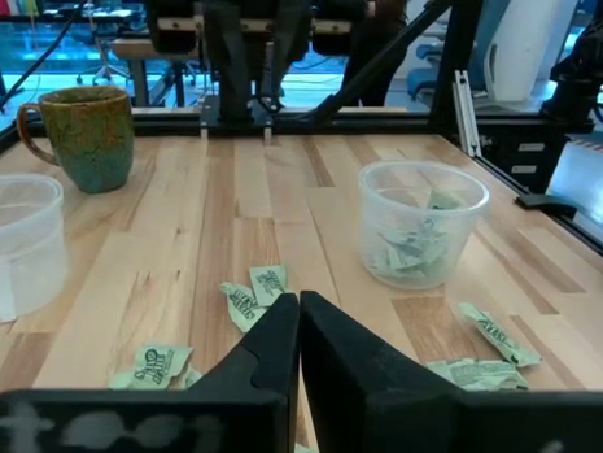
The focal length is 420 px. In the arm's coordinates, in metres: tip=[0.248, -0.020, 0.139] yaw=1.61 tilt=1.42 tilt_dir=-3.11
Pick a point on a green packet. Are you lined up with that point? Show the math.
Green packet: pixel (515, 352)
Going straight down, the gripper lands: below the picture
Gap right in the picture ≈ 0.180 m
Gap up in the picture ≈ 0.145 m
Picture right, in the arm's axes = (cos(yaw), sin(yaw)) = (cos(1.61), sin(1.61)) = (-0.039, 0.999)
Picture up, in the arm's axes = (-sin(yaw), cos(yaw)) = (-0.999, -0.039)
Move = gap right × picture right + gap up × picture up = 0.180 × (-0.039, 0.999) + 0.145 × (-0.999, -0.039) = (-0.152, 0.174) m
Goal = tip + move = (0.248, -0.020) + (-0.152, 0.174) = (0.096, 0.154) m
Length of the move = √((-0.152)² + 0.174²) = 0.231 m
Lined up (within 0.02 m)? 0.231 ≥ 0.02, so no
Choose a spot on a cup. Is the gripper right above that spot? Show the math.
Cup: pixel (86, 112)
Going straight down, the gripper lands: below the picture
Gap right in the picture ≈ -0.210 m
Gap up in the picture ≈ 0.392 m
Picture right, in the arm's axes = (cos(yaw), sin(yaw)) = (cos(1.61), sin(1.61)) = (-0.039, 0.999)
Picture up, in the arm's axes = (-sin(yaw), cos(yaw)) = (-0.999, -0.039)
Move = gap right × picture right + gap up × picture up = -0.210 × (-0.039, 0.999) + 0.392 × (-0.999, -0.039) = (-0.383, -0.225) m
Goal = tip + move = (0.248, -0.020) + (-0.383, -0.225) = (-0.135, -0.245) m
Length of the move = √((-0.383)² + (-0.225)²) = 0.444 m
Lined up (within 0.02 m)? 0.444 ≥ 0.02, so no
